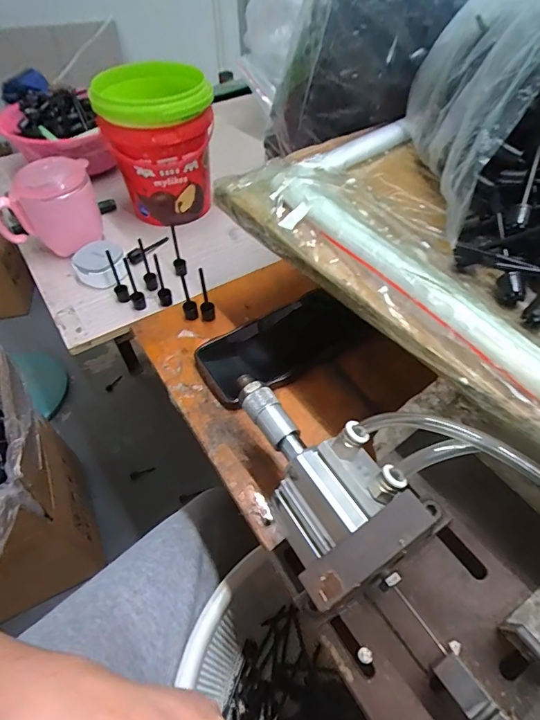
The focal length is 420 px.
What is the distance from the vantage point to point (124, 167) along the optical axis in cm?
51.3

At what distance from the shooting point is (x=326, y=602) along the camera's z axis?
0.199 m

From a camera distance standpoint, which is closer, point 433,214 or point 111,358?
point 433,214

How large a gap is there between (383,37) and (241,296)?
0.905 feet

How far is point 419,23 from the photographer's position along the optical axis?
1.200 feet

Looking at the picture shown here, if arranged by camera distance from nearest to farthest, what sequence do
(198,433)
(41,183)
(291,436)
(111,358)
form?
(291,436)
(198,433)
(41,183)
(111,358)

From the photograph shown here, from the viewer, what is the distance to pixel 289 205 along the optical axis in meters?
0.327

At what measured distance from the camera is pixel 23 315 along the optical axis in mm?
1452

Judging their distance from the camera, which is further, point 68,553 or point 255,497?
point 68,553

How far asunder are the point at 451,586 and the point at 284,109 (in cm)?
48.2

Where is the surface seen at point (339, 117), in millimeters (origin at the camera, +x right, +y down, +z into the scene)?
(72, -251, 440)

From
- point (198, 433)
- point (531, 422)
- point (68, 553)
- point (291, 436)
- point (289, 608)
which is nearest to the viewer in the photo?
point (531, 422)

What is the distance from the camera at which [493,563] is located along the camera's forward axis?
24.6 cm

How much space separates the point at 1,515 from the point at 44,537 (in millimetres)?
186

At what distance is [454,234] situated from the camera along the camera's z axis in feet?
0.920

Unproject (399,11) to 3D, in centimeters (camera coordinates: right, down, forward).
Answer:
(11.7, -31.5, 38.3)

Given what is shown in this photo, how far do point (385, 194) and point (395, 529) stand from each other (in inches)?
10.19

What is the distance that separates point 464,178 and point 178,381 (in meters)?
0.282

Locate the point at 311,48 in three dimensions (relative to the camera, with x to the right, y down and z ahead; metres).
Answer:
(0.039, -0.294, 0.400)

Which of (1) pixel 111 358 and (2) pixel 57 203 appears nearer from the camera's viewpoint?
(2) pixel 57 203

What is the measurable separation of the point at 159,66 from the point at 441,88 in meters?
0.370

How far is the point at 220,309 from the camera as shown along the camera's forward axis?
1.459 ft

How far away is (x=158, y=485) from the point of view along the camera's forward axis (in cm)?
110.2
